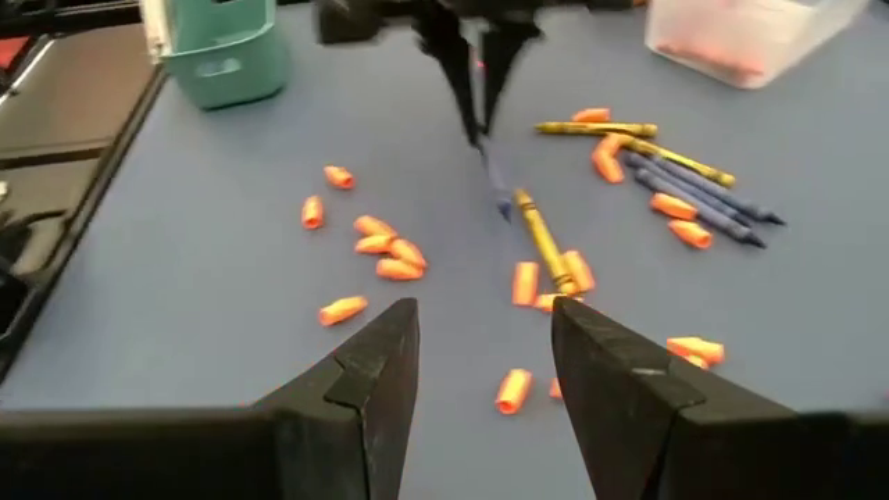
### Shifting the gripper to the camera's right: is that moving closer to the grey crayon at pixel (748, 207)?
yes

### Suppose a light puff of air blows the grey-blue crayon at pixel (649, 179) slightly toward the camera's left. Do the grey-blue crayon at pixel (649, 179) and the orange crayon at pixel (350, 306) end up further apart or closer together?
closer together

### Seen from the camera, in which direction would pushing the yellow crayon at pixel (542, 236) sideways never bring it nearer to the orange crayon at pixel (350, 306): right or left?
right

### If this photo were mirrored left-to-right, would the grey crayon at pixel (748, 207) then appear to the right of the yellow crayon at pixel (542, 236)?
no

